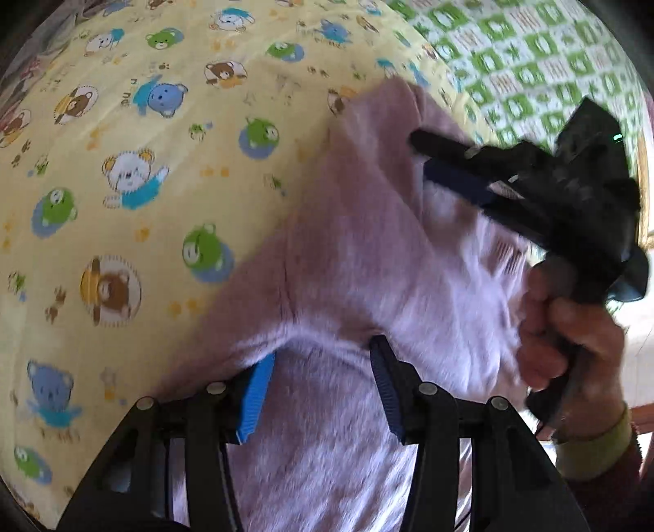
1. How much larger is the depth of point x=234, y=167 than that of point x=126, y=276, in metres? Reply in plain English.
About 0.028 m.
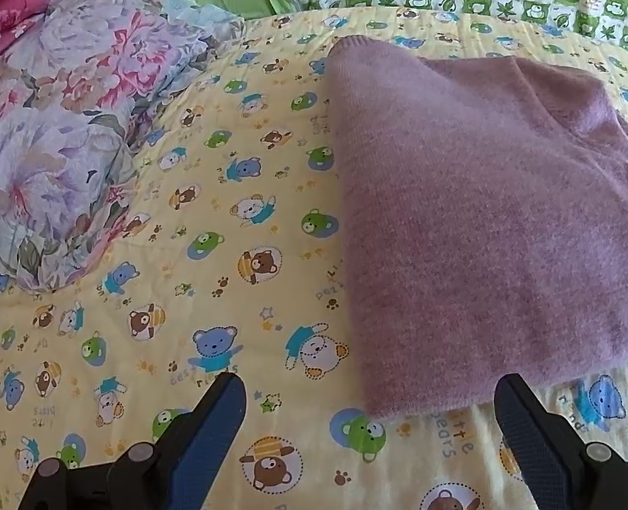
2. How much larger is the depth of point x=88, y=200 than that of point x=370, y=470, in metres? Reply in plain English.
About 0.166 m.
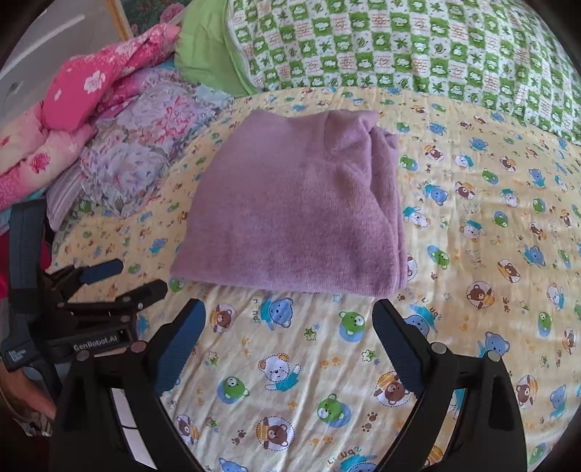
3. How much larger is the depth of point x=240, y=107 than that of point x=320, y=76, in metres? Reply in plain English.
About 0.094 m.
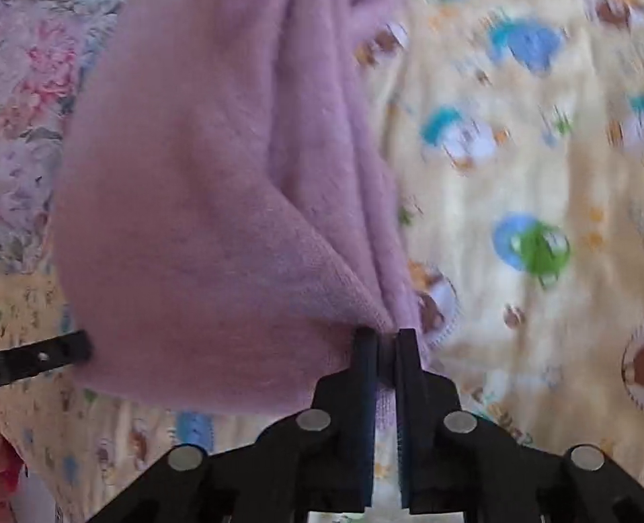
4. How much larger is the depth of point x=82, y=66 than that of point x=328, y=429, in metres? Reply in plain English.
About 0.389 m.
